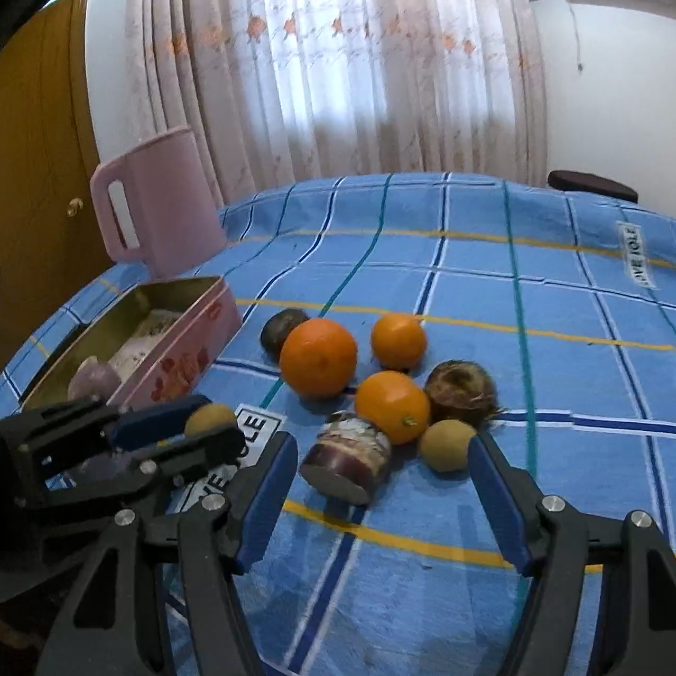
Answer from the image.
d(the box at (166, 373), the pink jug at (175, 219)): 30.6 centimetres
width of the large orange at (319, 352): 4.4 centimetres
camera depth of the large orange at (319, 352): 16.8 centimetres
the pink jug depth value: 36.4 centimetres
